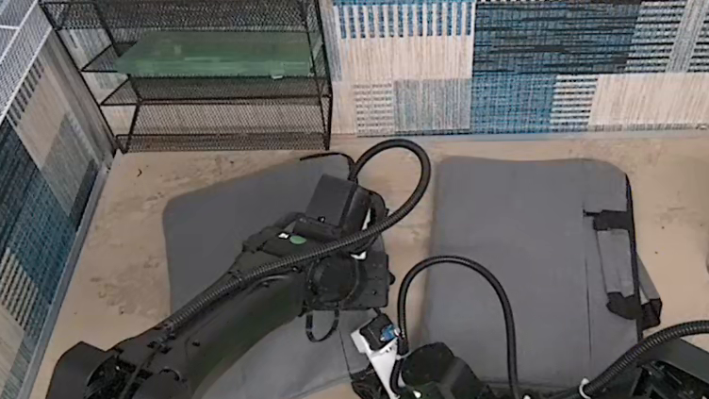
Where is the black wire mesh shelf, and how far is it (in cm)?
(188, 43), 99.6 cm
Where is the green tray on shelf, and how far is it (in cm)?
(222, 56), 95.1 cm
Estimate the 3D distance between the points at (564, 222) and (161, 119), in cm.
69.2
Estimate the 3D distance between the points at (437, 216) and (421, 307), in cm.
15.8
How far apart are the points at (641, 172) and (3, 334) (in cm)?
98.6
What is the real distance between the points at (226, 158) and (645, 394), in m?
0.858
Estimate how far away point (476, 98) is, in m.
1.216
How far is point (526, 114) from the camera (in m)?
1.245
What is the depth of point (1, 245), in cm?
96.3
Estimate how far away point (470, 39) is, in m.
1.126
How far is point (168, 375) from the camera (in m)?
0.490
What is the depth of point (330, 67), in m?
1.139
